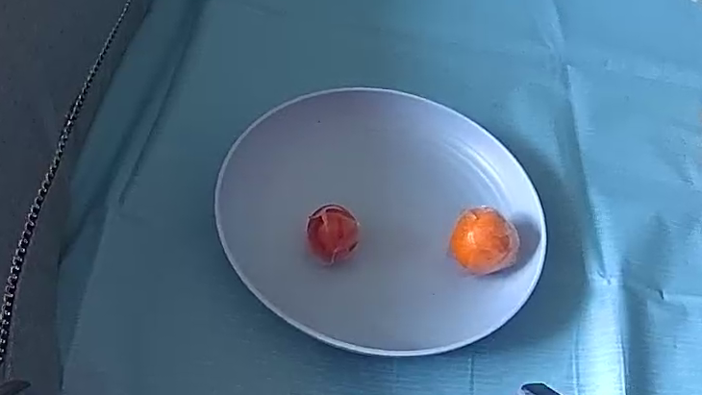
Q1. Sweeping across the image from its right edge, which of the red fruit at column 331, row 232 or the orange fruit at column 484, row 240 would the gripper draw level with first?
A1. The orange fruit

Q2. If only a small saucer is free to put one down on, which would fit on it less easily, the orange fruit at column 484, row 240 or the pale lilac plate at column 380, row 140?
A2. The pale lilac plate

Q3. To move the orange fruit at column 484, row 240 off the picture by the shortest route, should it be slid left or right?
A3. Right

